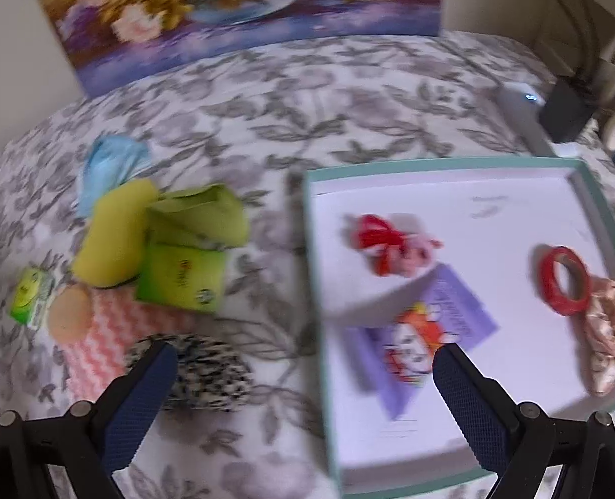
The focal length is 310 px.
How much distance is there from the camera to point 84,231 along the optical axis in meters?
0.271

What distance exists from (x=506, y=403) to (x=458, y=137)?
272 mm

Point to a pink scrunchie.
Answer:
[606, 342]

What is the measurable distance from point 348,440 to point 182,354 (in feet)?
0.403

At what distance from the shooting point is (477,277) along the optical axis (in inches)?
8.14

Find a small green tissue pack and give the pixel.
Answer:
[30,296]

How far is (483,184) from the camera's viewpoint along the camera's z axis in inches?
9.39

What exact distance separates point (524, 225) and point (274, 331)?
0.227 m

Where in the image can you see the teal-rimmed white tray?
[316,301]

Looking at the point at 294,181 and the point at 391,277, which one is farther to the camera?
the point at 294,181

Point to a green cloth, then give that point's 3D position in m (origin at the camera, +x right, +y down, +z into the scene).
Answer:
[207, 212], at (-0.060, -0.022, 0.177)

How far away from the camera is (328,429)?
0.510 feet

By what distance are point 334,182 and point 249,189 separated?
77mm

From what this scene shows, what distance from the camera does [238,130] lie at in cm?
29.7

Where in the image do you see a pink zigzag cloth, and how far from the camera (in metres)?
(102, 342), 0.196 metres

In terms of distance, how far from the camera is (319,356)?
201 mm

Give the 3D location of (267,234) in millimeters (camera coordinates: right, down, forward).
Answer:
(-32, -12, 243)

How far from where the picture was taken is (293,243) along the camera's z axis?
23.7 cm

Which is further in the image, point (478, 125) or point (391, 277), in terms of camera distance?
point (478, 125)

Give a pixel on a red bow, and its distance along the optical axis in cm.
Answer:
(381, 242), 20.5 cm

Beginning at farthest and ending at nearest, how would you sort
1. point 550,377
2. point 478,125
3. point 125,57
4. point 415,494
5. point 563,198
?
point 125,57, point 478,125, point 563,198, point 550,377, point 415,494

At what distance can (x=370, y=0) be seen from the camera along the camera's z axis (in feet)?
1.021

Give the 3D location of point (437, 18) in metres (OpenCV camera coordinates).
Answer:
(0.190, -0.336, 0.323)
